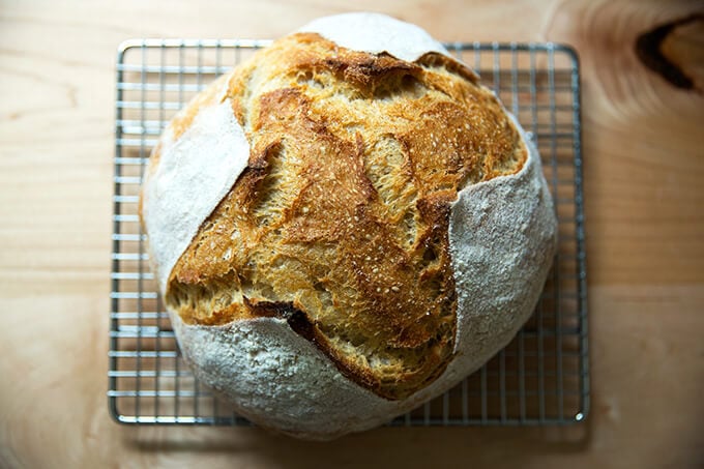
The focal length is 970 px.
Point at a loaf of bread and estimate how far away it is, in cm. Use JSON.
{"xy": [346, 228], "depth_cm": 48.3}
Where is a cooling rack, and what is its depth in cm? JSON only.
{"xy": [480, 396], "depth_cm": 59.5}
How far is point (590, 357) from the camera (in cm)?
60.2
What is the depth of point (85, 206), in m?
0.601
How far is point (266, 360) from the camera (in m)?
0.499
